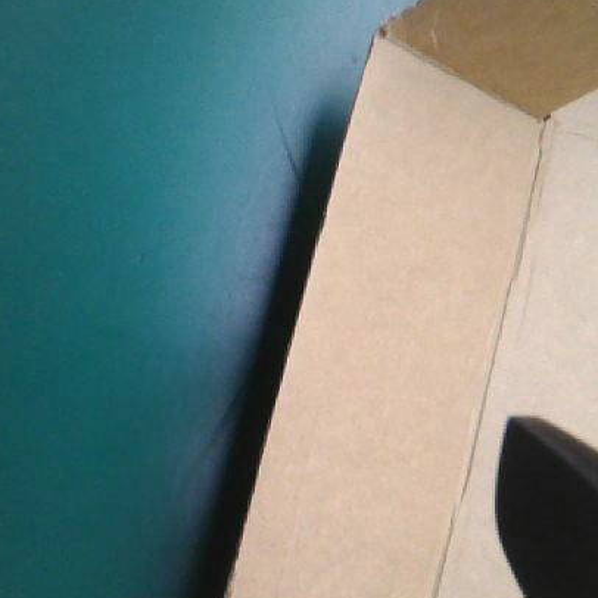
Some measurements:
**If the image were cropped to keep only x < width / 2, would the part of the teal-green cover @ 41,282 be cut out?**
no

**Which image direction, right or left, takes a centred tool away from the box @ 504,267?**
left

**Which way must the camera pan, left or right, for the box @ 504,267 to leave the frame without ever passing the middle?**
left

